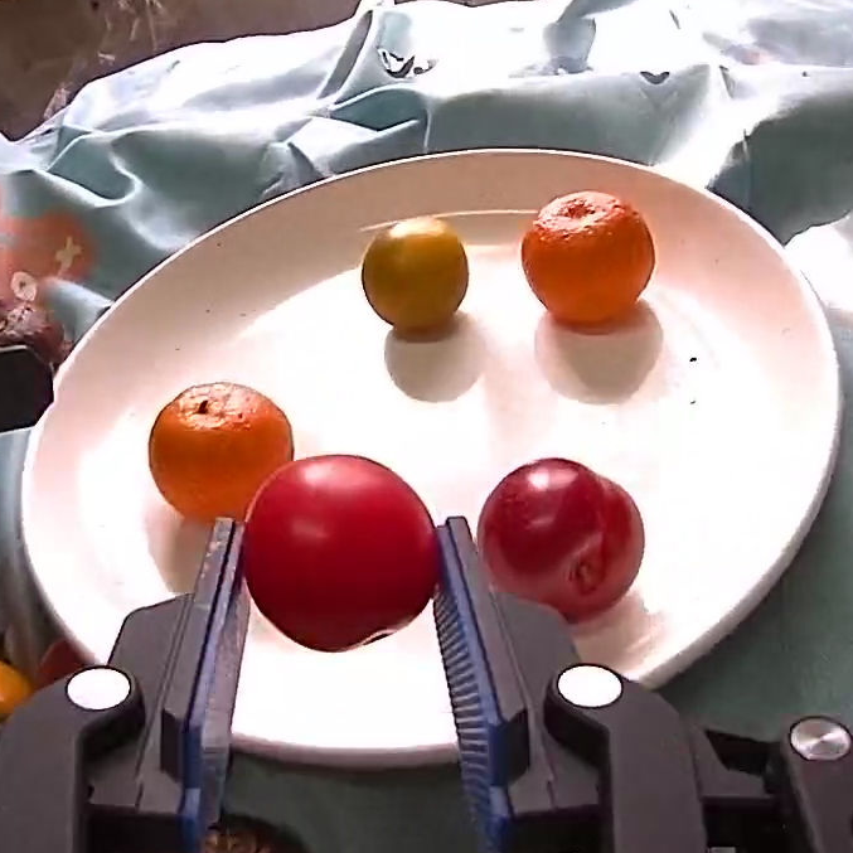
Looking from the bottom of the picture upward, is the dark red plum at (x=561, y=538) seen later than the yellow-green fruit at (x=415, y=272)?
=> no
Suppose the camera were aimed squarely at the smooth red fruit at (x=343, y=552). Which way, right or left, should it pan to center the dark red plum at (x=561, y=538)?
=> right
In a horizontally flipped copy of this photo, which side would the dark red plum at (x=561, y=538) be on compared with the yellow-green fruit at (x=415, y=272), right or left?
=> left
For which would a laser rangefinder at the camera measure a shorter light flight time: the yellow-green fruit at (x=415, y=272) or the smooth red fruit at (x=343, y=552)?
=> the smooth red fruit
